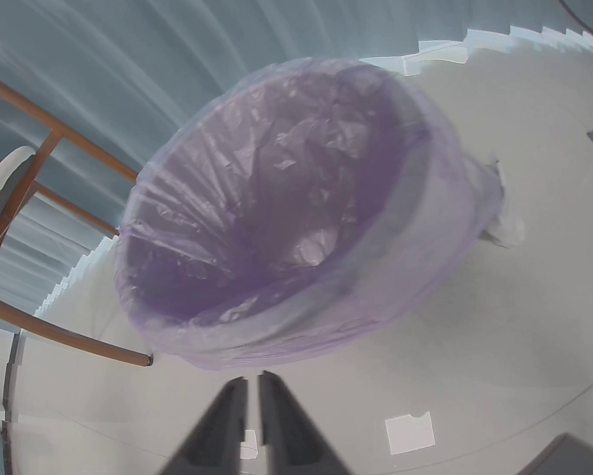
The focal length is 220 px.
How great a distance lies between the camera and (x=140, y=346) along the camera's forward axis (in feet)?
1.379

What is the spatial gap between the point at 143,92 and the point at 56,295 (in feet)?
4.571

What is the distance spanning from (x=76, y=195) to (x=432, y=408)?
1026mm

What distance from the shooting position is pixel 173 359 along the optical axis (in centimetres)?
36.7

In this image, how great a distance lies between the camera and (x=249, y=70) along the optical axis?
18.03 inches

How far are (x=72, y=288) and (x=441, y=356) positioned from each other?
57.11 inches

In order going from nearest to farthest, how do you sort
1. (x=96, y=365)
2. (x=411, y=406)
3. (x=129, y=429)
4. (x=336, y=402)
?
1. (x=411, y=406)
2. (x=336, y=402)
3. (x=129, y=429)
4. (x=96, y=365)

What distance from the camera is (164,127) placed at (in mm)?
566

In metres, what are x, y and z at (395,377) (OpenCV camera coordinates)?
(0.128, 0.165, 0.235)

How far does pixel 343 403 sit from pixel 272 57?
717 millimetres

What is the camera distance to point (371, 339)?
27.0 cm

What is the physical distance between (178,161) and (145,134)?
0.511 meters

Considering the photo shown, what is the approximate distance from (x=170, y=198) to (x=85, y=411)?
2.667 ft

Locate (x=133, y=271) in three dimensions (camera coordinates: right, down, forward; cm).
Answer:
(-11.9, 2.3, 13.5)

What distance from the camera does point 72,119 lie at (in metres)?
0.380

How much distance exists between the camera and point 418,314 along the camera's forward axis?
26.3 cm

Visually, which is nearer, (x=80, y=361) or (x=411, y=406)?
(x=411, y=406)

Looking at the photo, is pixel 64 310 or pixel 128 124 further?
pixel 64 310

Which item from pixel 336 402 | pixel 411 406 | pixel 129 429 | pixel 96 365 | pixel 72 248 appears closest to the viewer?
pixel 411 406

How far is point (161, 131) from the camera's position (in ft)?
1.850

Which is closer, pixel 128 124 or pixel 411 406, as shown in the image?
pixel 411 406

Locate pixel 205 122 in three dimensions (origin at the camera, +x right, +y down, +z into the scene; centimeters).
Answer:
(-7.9, -10.8, 18.4)

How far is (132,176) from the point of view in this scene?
46.9cm
